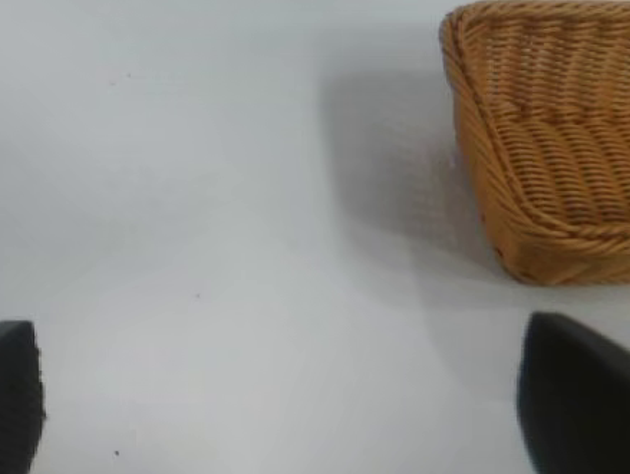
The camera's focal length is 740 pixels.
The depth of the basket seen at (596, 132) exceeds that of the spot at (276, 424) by 148 mm.
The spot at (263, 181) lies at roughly 468 mm from the camera.
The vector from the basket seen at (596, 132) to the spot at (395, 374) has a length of 239 mm.
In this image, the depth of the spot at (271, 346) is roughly 389 mm.
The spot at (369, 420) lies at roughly 367 mm from the camera.
